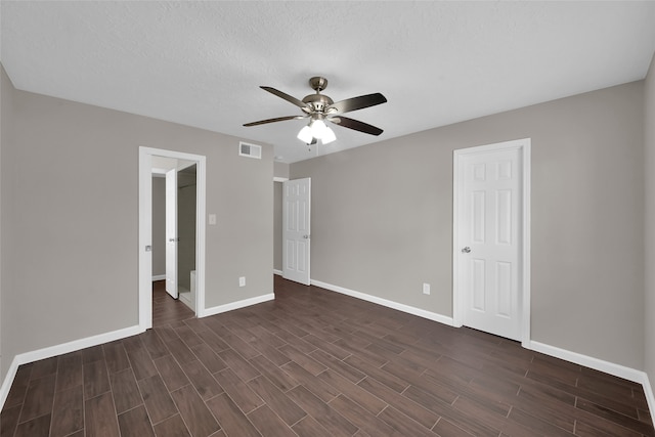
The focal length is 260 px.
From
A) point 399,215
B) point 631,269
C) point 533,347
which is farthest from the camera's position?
point 399,215

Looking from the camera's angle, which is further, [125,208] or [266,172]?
[266,172]

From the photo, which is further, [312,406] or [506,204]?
[506,204]

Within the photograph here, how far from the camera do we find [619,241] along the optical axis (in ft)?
7.43

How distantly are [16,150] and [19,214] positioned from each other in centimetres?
57

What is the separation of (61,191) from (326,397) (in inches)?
121

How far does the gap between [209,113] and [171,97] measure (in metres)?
0.43

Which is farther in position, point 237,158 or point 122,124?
point 237,158

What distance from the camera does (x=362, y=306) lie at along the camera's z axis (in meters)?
3.95

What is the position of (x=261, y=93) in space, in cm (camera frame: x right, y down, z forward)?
(-61, -116, 247)

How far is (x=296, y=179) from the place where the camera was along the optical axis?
5410 millimetres

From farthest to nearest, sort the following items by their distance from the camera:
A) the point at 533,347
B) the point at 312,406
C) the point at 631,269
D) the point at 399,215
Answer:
the point at 399,215 → the point at 533,347 → the point at 631,269 → the point at 312,406

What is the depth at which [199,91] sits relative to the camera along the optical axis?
244cm

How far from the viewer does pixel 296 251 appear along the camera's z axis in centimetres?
536

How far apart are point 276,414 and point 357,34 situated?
255 centimetres

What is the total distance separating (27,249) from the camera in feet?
7.89

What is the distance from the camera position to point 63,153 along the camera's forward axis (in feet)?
8.45

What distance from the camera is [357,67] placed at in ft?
6.63

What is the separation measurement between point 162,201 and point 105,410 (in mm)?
4479

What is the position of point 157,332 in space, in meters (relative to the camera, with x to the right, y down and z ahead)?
(-1.95, 1.30, 3.04)

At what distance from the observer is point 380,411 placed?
1.83 m

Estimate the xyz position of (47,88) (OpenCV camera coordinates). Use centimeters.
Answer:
(-250, -116, 237)

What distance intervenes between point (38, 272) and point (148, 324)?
1.14 metres
